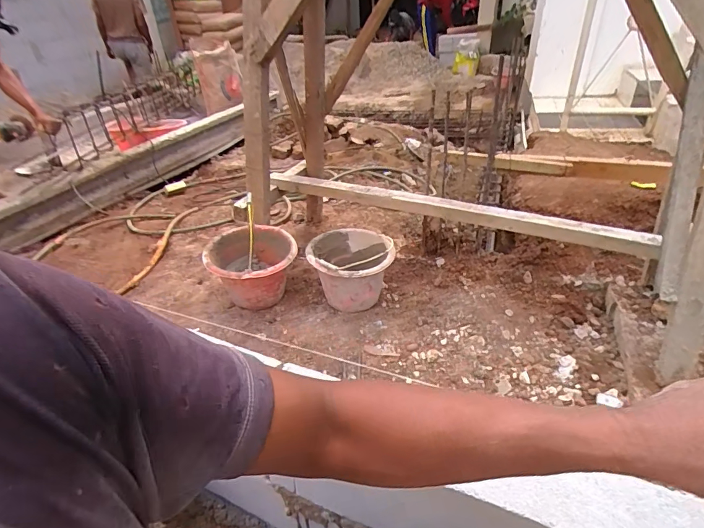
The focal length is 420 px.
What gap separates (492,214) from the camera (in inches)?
53.66

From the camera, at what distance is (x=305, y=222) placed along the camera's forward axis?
2177 mm

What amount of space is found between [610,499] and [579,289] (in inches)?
47.80

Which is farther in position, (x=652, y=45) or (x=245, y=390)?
(x=652, y=45)

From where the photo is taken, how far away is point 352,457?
0.33 metres

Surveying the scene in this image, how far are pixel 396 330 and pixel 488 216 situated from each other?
0.48 m

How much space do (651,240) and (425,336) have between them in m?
0.71

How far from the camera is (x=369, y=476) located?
0.34 meters

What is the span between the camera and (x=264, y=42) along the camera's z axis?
1.31 metres

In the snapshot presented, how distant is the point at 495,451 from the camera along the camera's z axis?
0.30 m

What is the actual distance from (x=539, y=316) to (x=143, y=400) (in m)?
1.44

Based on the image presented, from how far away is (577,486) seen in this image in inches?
20.25

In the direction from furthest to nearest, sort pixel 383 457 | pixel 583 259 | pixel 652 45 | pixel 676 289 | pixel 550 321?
pixel 583 259
pixel 550 321
pixel 652 45
pixel 676 289
pixel 383 457

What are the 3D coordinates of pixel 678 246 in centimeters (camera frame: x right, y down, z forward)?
(77.6, -4.2, 100.0)

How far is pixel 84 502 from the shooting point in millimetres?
191

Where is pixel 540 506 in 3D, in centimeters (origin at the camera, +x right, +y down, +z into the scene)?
(22.2, 28.5, 49.6)

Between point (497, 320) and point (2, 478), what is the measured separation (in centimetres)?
137.2

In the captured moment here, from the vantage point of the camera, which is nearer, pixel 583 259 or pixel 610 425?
pixel 610 425

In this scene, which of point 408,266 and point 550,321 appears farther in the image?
point 408,266

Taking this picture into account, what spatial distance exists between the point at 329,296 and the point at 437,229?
53.5cm

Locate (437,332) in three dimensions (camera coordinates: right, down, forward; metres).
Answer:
(0.276, 0.220, 1.358)

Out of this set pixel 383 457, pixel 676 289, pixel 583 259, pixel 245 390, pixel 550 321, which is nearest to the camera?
pixel 245 390

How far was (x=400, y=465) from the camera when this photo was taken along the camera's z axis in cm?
32.3
